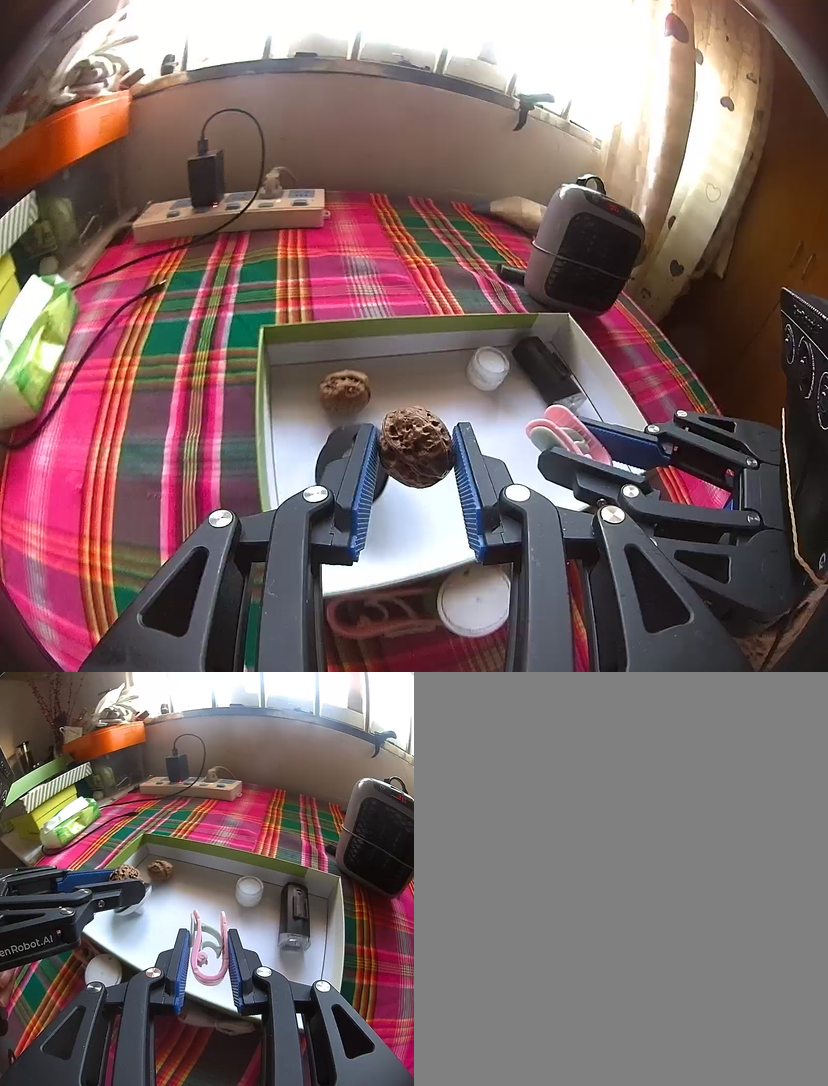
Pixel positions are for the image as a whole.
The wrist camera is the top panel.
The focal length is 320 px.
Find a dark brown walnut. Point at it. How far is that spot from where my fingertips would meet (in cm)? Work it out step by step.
Where the fingertips would meet: pixel (412, 435), depth ≈ 13.1 cm
Dark brown walnut: pixel (415, 448), depth ≈ 10.7 cm
Forward = object depth - fingertip depth = 10.7 - 13.1 = -2.4 cm
Right of the fingertips ≈ 0.1 cm
Down from the fingertips ≈ -0.1 cm
Straight-line distance = √(forward² + right² + down²) = √((-2.4)² + 0.1² + (-0.1)²) = 2.4 cm
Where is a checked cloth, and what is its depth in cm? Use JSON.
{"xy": [337, 269], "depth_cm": 28.6}
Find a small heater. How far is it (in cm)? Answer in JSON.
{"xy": [584, 249], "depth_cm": 26.3}
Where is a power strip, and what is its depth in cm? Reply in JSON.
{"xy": [231, 208], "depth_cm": 29.6}
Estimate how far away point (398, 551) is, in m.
0.135
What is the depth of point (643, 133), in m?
0.341
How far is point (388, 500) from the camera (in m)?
0.153
